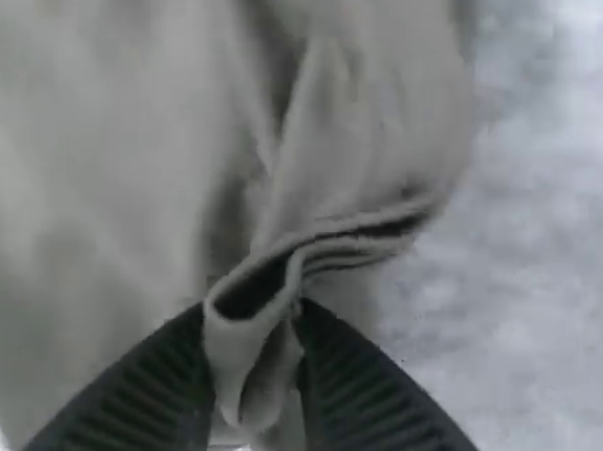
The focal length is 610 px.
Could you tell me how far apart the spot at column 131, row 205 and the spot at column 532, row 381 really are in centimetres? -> 12.4cm.
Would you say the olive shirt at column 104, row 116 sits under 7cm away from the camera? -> No.
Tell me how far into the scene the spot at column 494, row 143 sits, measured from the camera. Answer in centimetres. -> 14.6cm.
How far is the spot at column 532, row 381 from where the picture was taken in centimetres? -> 18.2cm.
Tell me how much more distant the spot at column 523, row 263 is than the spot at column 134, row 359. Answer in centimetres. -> 5.9cm.
